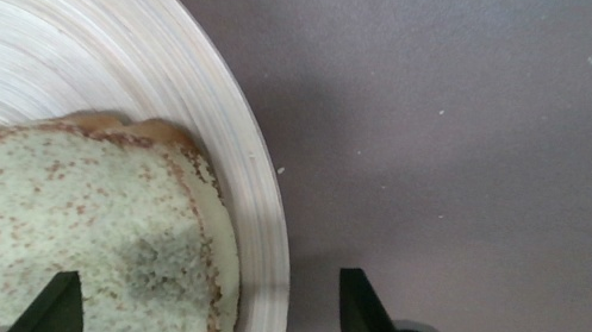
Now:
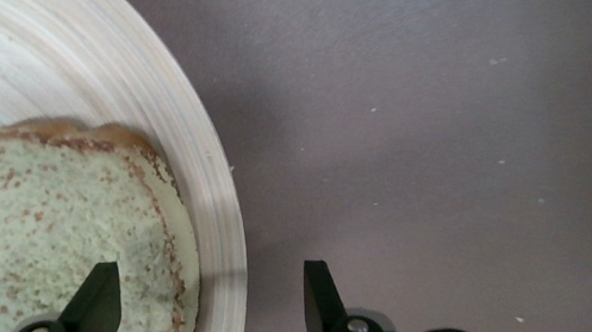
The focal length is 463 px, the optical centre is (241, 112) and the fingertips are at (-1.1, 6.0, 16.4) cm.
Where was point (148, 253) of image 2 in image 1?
[185, 255]
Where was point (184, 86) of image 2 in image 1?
[226, 82]
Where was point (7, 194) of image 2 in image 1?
[52, 186]
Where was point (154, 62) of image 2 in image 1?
[196, 56]
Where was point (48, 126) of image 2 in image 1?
[93, 120]
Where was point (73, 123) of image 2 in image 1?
[118, 117]
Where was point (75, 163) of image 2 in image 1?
[115, 158]
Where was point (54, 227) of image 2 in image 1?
[94, 222]
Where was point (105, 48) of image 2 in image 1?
[149, 41]
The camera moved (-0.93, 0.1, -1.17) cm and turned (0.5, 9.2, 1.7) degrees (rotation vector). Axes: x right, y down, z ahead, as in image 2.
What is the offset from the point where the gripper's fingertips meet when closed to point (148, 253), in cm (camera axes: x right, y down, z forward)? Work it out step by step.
Same point in image 1: (185, 255)
Lens distortion: small
With the camera's turn undone = (185, 255) rotated by (-0.5, -9.2, -1.7) degrees = (112, 267)
Parallax in x = 112 - 148 = -36 px
Pixels from centre = 112 - 241 = -129 px
Depth = (focal length * move right - pixels from centre * move ahead) / parallax = (463 * (-0.93) - (-129) * (-1.17)) / (-36) = (-430.59 - 150.93) / (-36) = -581.52 / (-36) = 16.2 cm
Right of the camera = (x - centre x) * depth / focal length = (148 - 241) * 16.2 / 463 = -3.3 cm
Down from the camera = (y - centre y) * depth / focal length = (253 - 112) * 16.2 / 463 = 4.9 cm
From the fingertips = (right, down, depth) - fingertips = (-3.3, 4.9, 16.2) - (-1.1, 6.0, 16.4) = (-2.2, -1.1, -0.2) cm
Between the fingers? maybe
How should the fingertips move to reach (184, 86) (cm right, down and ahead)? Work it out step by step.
Same point in image 1: (226, 82)
Lens distortion: small
With the camera's turn undone = (226, 82) rotated by (-0.5, -9.2, -1.7) degrees = (150, 87)
Parallax in x = 150 - 184 = -34 px
Pixels from centre = 150 - 241 = -91 px
Depth = (focal length * move right - pixels from centre * move ahead) / parallax = (463 * (-0.93) - (-91) * (-1.17)) / (-34) = (-430.59 - 106.47) / (-34) = -537.06 / (-34) = 15.8 cm
Right of the camera = (x - centre x) * depth / focal length = (184 - 241) * 15.8 / 463 = -1.9 cm
Down from the camera = (y - centre y) * depth / focal length = (86 - 112) * 15.8 / 463 = -0.9 cm
From the fingertips = (right, down, depth) - fingertips = (-1.9, -0.9, 15.8) - (-1.1, 6.0, 16.4) = (-0.8, -6.9, -0.6) cm
Between the fingers? no
